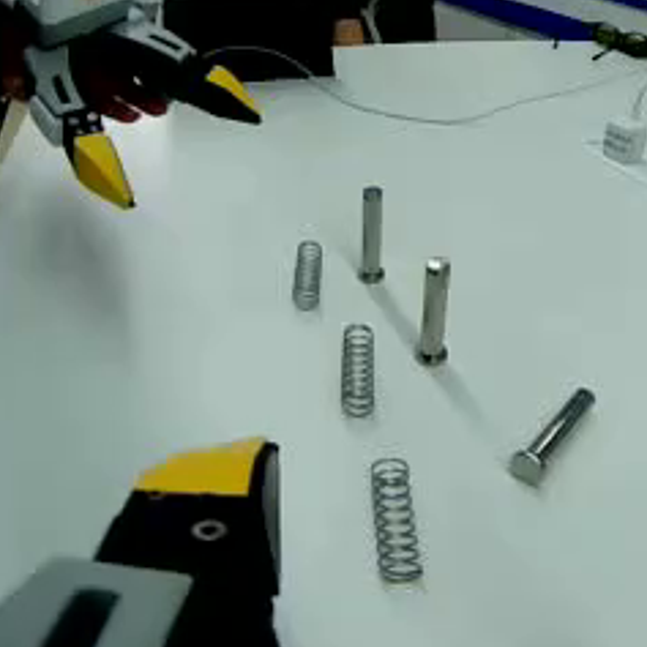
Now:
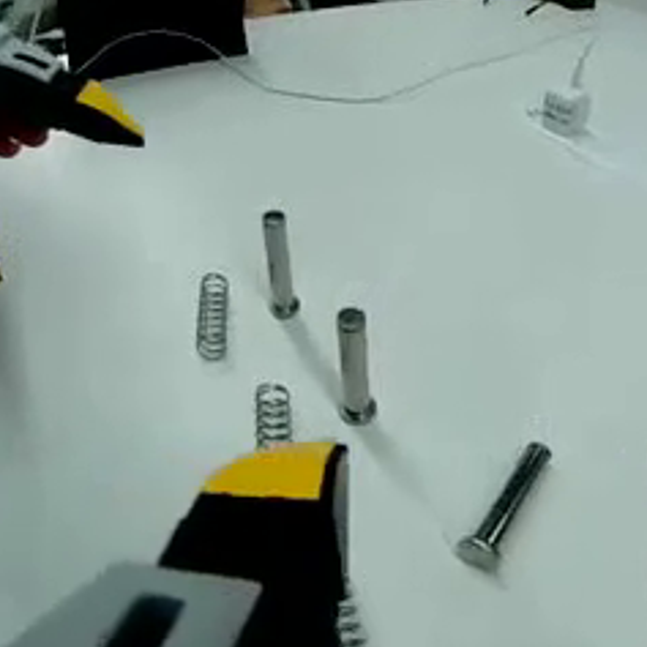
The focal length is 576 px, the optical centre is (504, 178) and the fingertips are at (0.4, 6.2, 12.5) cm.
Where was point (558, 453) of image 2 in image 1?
[599, 401]
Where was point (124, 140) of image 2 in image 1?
[243, 117]
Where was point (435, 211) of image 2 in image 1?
[504, 213]
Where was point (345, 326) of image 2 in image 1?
[433, 270]
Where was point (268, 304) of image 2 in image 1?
[357, 271]
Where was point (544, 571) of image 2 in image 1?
[584, 494]
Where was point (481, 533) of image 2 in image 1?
[533, 449]
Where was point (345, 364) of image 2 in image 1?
[426, 315]
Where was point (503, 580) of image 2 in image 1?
[545, 494]
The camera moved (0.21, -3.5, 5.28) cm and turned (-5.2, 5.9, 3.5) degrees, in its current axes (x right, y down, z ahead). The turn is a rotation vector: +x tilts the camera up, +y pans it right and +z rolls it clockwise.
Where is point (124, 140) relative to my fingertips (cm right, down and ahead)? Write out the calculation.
Same point in image 1: (243, 117)
Lens distortion: large, but it has little effect on this depth
Without the rotation = (243, 117) rotated by (5.2, -5.9, -3.5) degrees = (158, 78)
Parallax in y = 78 - 140 = -62 px
Pixels from centre = 78 - 178 = -100 px
Depth = (focal length * move down - pixels from centre * move ahead) / parallax = (576 * (-3.5) - (-100) * 5.28) / (-62) = (-2016 - (-528)) / (-62) = -1488 / (-62) = 24.0 cm
Right of the camera: about -18.8 cm
Down from the camera: about -1.9 cm
Offset = (right, down, depth) - fingertips = (-18.8, -1.9, 24.0) - (0.4, 6.2, 12.5) = (-19.2, -8.1, 11.5) cm
Between the fingers? no
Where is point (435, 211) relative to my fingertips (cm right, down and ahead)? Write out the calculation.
Same point in image 1: (504, 213)
Lens distortion: small
Without the rotation = (504, 213) rotated by (5.2, -5.9, -3.5) degrees = (445, 162)
Parallax in y = 162 - 211 = -49 px
Pixels from centre = 162 - 178 = -16 px
Depth = (focal length * move down - pixels from centre * move ahead) / parallax = (576 * (-3.5) - (-16) * 5.28) / (-49) = (-2016 - (-84.48)) / (-49) = -1931.52 / (-49) = 39.4 cm
Right of the camera = (x - centre x) * depth / focal length = (435 - 504) * 39.4 / 576 = -4.7 cm
Down from the camera = (y - centre y) * depth / focal length = (211 - 178) * 39.4 / 576 = 2.3 cm
Offset = (right, down, depth) - fingertips = (-4.7, 2.3, 39.4) - (0.4, 6.2, 12.5) = (-5.1, -3.9, 26.9) cm
Between the fingers? no
